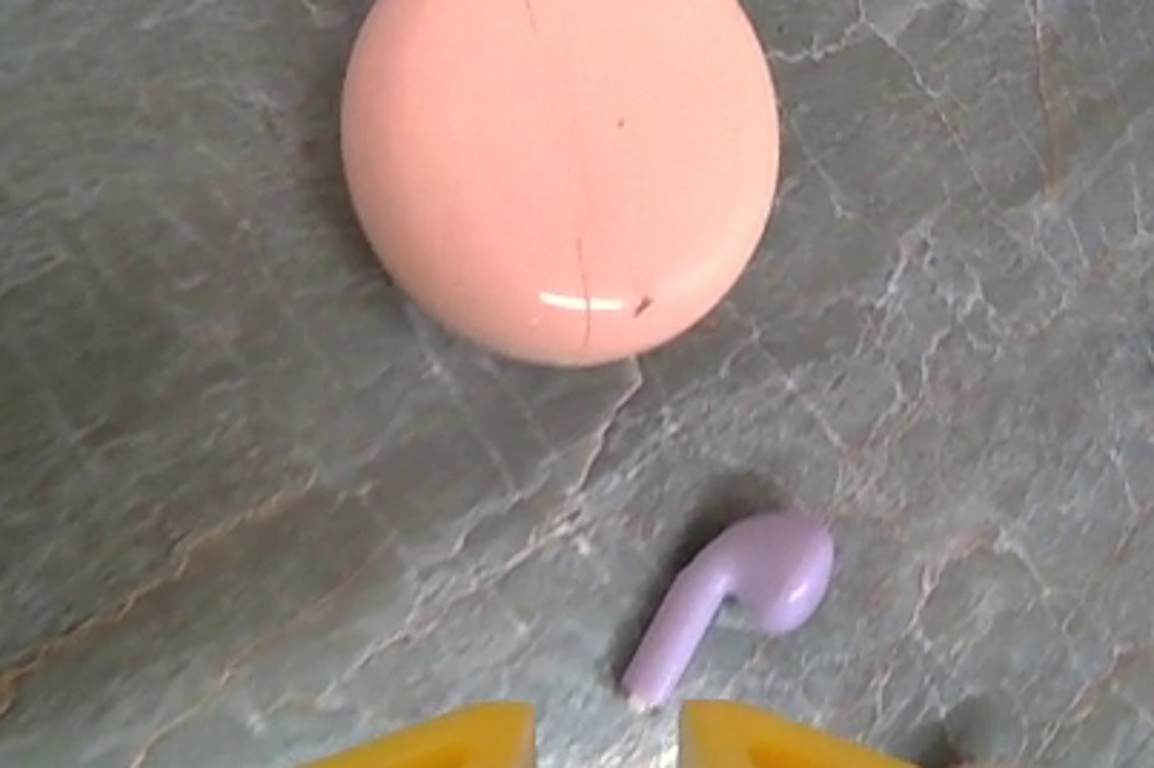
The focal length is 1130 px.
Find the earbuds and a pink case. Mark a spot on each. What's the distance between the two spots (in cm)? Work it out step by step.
Earbuds: at (771, 563), depth ≈ 14.0 cm
Pink case: at (559, 133), depth ≈ 11.2 cm
Difference across the image ≈ 5.5 cm
Depth difference = 14.0 - 11.2 = 2.8 cm
Distance = sqrt(difference across the image^2 + depth difference^2) = sqrt(5.5^2 + 2.8^2) = 6.2 cm
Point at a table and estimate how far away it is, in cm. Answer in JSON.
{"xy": [32, 362], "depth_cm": 11.1}
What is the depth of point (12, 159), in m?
0.110
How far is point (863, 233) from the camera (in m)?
0.156
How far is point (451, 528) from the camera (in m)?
0.131
